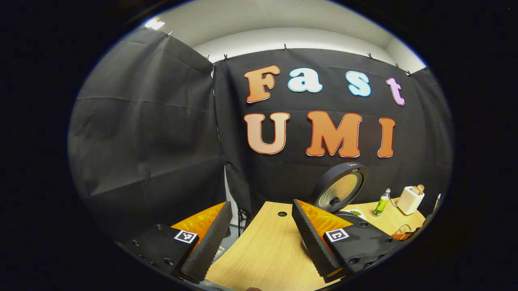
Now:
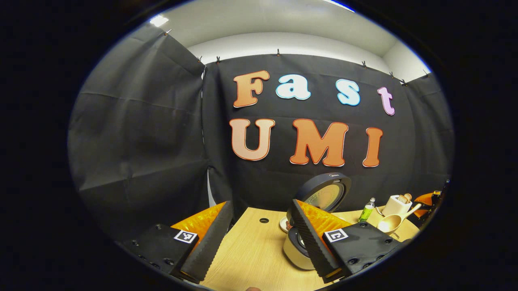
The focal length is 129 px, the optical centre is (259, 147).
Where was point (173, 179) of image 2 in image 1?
[191, 176]
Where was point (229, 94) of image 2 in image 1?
[241, 90]
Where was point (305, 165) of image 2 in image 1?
[322, 156]
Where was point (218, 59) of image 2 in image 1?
[226, 56]
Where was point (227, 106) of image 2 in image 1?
[240, 102]
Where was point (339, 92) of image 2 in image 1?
[350, 83]
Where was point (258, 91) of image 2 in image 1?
[270, 86]
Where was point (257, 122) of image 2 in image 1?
[272, 116]
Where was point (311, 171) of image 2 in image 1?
[328, 163]
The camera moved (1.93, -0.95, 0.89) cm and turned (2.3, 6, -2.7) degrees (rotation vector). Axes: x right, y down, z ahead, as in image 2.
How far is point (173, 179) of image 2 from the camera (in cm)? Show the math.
Same point in image 1: (191, 176)
Lens distortion: too large to triangulate
Estimated depth ≈ 61.5 cm
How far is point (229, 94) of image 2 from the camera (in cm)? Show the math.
Same point in image 1: (241, 90)
Lens distortion: too large to triangulate
Estimated depth ≈ 88.2 cm
